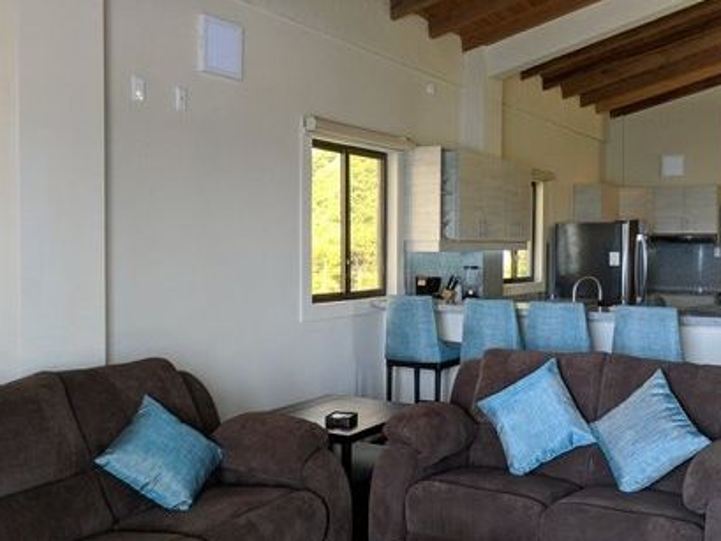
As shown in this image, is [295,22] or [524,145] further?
[524,145]

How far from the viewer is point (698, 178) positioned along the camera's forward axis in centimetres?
900

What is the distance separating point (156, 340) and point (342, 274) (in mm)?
1755

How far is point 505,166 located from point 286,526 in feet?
14.1

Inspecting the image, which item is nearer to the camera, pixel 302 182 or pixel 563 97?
pixel 302 182

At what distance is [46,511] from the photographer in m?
2.62

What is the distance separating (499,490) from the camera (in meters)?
3.00

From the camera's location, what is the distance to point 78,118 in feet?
10.9

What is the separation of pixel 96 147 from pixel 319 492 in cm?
172

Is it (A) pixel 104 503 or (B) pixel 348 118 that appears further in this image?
(B) pixel 348 118

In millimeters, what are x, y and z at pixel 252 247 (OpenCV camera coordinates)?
(-594, -128, 4409)

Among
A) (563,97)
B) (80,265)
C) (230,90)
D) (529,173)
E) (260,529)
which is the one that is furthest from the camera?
(563,97)

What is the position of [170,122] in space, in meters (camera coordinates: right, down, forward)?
(-0.92, -0.72, 3.88)

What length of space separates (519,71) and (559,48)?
57cm

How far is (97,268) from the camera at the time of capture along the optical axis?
3.43 meters

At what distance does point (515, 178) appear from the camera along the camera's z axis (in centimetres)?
668

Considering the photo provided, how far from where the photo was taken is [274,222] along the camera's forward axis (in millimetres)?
4556

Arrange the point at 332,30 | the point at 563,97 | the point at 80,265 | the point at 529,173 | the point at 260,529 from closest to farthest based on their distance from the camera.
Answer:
1. the point at 260,529
2. the point at 80,265
3. the point at 332,30
4. the point at 529,173
5. the point at 563,97

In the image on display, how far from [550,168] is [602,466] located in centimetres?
543

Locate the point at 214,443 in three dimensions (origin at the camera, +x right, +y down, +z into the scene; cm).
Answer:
(-58, 69, 319)

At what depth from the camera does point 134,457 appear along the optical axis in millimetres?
2872

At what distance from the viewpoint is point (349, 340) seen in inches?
206

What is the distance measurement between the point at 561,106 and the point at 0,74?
6455mm
